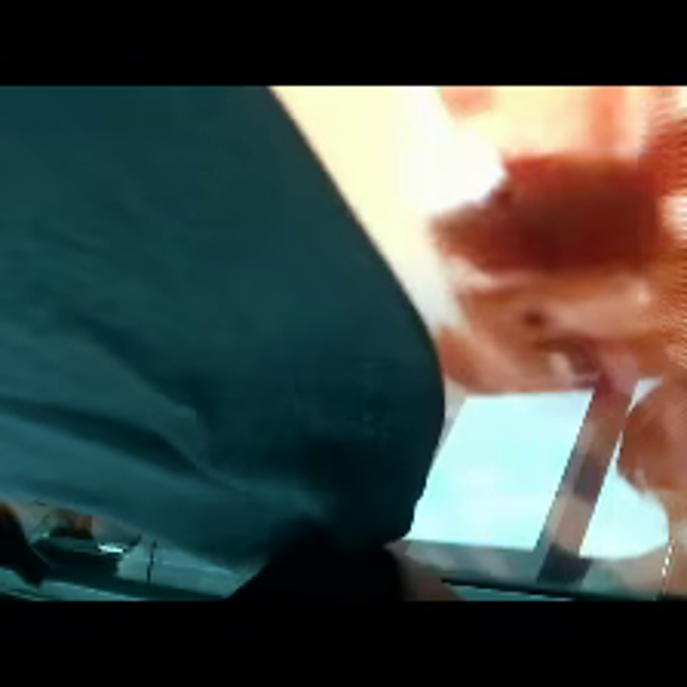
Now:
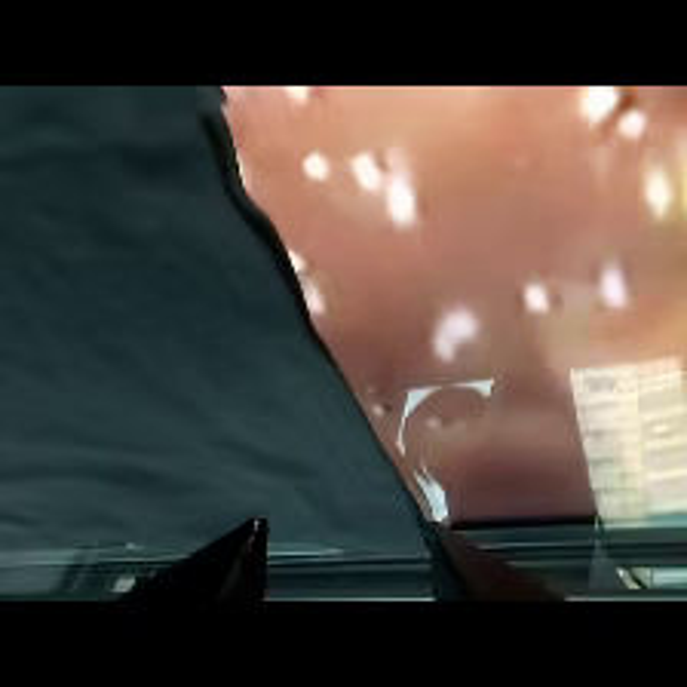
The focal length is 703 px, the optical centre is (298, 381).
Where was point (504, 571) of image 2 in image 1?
on the gripper
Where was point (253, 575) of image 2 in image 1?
on the gripper
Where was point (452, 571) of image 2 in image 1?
on the gripper
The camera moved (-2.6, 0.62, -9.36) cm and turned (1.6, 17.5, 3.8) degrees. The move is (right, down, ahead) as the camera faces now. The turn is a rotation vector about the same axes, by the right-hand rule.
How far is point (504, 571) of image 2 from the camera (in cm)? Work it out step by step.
Match in image 1: it moves with the camera, so can't triangulate
Depth by eye ≈ 15.3 cm
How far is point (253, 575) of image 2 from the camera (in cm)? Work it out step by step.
Match in image 1: it moves with the camera, so can't triangulate
Depth by eye ≈ 18.0 cm
